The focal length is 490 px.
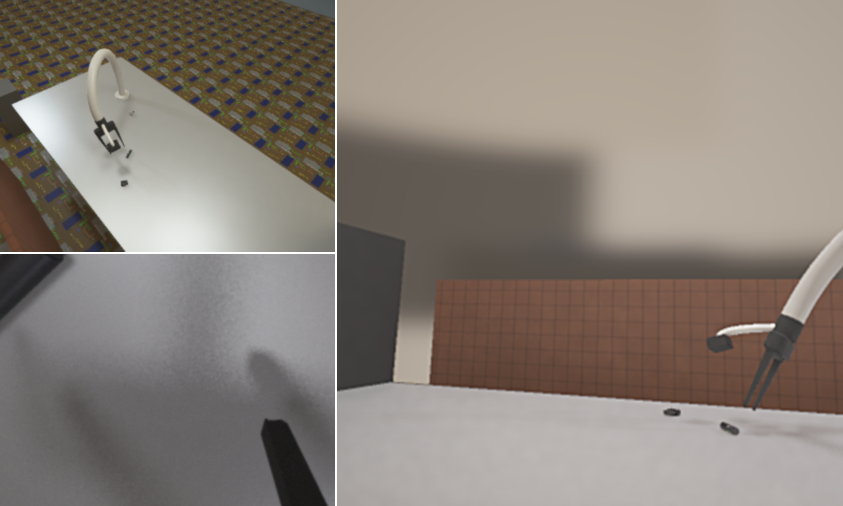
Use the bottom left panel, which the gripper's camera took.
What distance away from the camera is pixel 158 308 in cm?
14.8

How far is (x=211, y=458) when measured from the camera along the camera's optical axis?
0.542 ft

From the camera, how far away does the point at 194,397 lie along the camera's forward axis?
158mm

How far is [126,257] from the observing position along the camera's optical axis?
0.144 meters

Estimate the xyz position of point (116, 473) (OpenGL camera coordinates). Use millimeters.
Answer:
(-18, -32, -172)

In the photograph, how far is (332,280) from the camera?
14.0 cm

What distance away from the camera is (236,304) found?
14.5 centimetres

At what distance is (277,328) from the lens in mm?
146

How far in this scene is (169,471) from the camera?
0.555 feet

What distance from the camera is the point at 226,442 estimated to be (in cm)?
16.2
